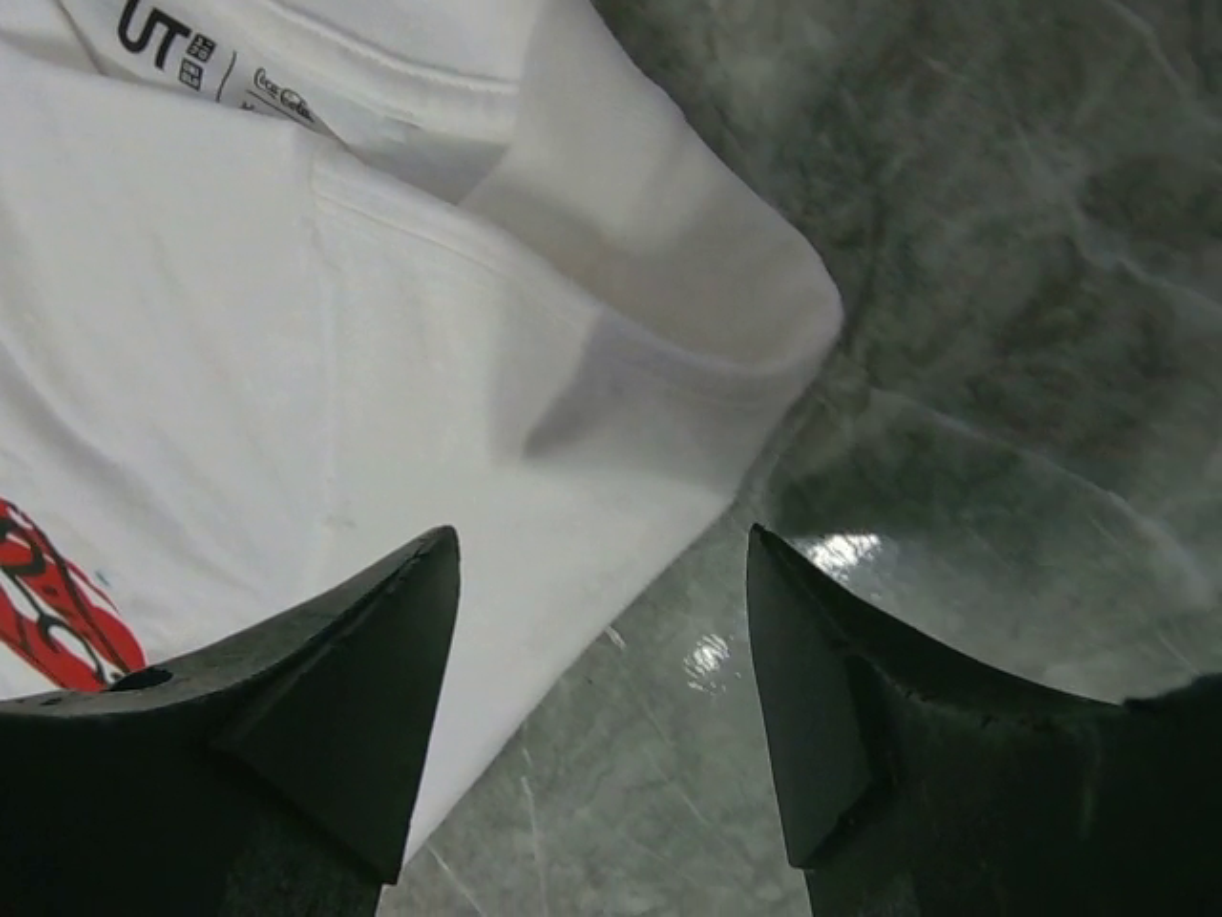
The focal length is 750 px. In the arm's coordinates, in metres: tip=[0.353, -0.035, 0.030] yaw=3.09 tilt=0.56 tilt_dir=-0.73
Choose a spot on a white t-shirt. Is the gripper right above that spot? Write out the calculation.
White t-shirt: pixel (499, 314)
Where the gripper would land: (638, 502)
Gap right in the picture ≈ -0.031 m
Gap up in the picture ≈ 0.038 m
Picture right, in the arm's axes = (cos(yaw), sin(yaw)) = (cos(3.09), sin(3.09)) = (-0.999, 0.052)
Picture up, in the arm's axes = (-sin(yaw), cos(yaw)) = (-0.052, -0.999)
Move = gap right × picture right + gap up × picture up = -0.031 × (-0.999, 0.052) + 0.038 × (-0.052, -0.999) = (0.029, -0.040) m
New position = tip + move = (0.353, -0.035) + (0.029, -0.040) = (0.382, -0.075) m
Distance to move = √(0.029² + (-0.040)²) = 0.049 m
Lined up (within 0.02 m)? 0.049 ≥ 0.02, so no
